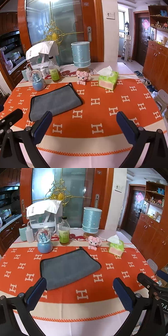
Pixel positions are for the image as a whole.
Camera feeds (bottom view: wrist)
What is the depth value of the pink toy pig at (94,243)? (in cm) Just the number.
52
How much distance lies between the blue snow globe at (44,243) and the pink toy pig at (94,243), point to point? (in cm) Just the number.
31
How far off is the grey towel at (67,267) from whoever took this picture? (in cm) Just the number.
39
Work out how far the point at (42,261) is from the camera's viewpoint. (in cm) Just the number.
38
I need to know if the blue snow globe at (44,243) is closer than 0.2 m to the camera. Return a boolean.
False
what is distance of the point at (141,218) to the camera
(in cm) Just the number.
162
